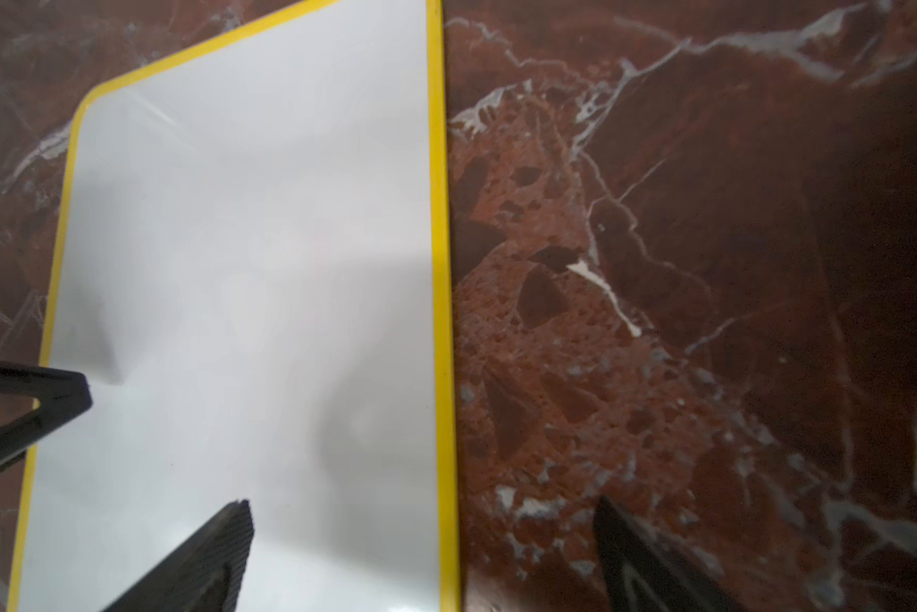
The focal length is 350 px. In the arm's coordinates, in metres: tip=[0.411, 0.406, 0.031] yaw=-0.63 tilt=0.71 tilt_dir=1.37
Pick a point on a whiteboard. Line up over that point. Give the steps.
Whiteboard: pixel (255, 274)
Where the gripper would land: (440, 501)
Gap right in the picture ≈ -0.078 m
Gap up in the picture ≈ 0.074 m
Picture right, in the arm's axes = (cos(yaw), sin(yaw)) = (cos(-0.63), sin(-0.63)) = (0.808, -0.589)
Picture up, in the arm's axes = (-sin(yaw), cos(yaw)) = (0.589, 0.808)
Move = gap right × picture right + gap up × picture up = -0.078 × (0.808, -0.589) + 0.074 × (0.589, 0.808) = (-0.019, 0.106) m
New position = tip + move = (0.411, 0.406) + (-0.019, 0.106) = (0.392, 0.512) m
Distance to move = √((-0.019)² + 0.106²) = 0.108 m
Lined up to begin with (within 0.02 m)? 0.108 ≥ 0.02, so no
